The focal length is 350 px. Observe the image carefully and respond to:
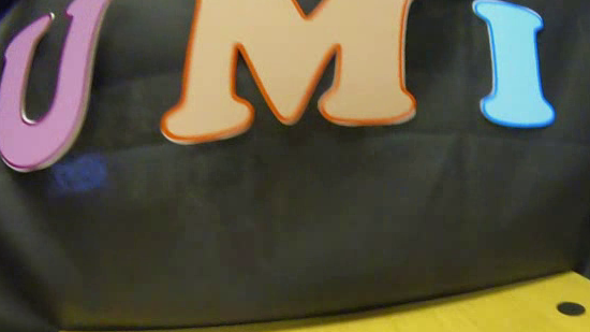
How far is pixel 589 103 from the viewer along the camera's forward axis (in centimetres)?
47.1

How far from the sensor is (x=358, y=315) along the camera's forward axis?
48.9 cm

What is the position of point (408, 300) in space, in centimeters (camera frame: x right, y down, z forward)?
(17.9, 24.9, 49.9)

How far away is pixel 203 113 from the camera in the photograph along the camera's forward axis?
1.405ft

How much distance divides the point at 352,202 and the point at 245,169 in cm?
15.9

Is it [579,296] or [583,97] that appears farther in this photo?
[583,97]

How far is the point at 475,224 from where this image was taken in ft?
1.584

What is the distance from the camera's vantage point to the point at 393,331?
425 mm

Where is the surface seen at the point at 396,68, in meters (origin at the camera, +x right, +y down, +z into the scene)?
(0.130, -0.163, 0.462)

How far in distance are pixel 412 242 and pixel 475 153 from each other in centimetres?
18.8

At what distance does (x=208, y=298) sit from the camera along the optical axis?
18.73 inches

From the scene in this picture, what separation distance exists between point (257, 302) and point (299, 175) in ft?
0.730

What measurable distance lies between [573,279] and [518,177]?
289 mm

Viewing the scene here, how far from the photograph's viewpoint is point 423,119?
1.552 feet

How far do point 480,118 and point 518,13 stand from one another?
253mm

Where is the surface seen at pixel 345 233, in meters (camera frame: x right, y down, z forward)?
(0.072, 0.110, 0.479)

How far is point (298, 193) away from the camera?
0.468 meters

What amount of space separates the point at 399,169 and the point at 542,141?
26.7cm

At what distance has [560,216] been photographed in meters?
0.483
